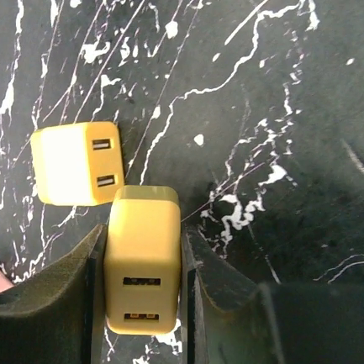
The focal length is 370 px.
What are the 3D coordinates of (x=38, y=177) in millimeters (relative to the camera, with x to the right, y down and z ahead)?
(-77, -2, 191)

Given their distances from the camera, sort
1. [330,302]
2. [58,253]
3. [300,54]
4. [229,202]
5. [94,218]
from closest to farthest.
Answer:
[330,302] < [300,54] < [229,202] < [94,218] < [58,253]

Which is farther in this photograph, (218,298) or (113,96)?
(113,96)

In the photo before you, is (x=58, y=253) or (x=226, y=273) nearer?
(x=226, y=273)

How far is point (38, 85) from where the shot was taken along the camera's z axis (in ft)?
0.743

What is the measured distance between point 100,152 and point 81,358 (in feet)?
0.327

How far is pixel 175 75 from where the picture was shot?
15.9cm

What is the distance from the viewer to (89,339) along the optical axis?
0.107m

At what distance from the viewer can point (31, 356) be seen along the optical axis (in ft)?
0.201

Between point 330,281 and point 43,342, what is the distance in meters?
0.101

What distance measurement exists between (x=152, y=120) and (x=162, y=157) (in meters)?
0.018

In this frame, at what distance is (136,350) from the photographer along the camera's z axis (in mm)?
205

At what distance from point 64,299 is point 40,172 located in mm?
123

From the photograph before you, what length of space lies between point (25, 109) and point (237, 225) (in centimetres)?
17.1

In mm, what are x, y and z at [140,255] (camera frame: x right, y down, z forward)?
(-13, 24, 117)

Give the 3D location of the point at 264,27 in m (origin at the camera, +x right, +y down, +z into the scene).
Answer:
(0.029, -0.055, 0.132)

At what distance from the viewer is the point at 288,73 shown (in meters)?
0.129

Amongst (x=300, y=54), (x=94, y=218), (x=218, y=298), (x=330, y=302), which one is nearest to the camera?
(x=330, y=302)

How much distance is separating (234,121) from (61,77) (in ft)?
0.389

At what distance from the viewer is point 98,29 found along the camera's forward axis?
0.185 metres

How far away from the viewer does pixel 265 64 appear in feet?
0.437

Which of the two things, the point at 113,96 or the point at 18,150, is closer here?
the point at 113,96

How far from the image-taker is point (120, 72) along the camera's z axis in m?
0.180
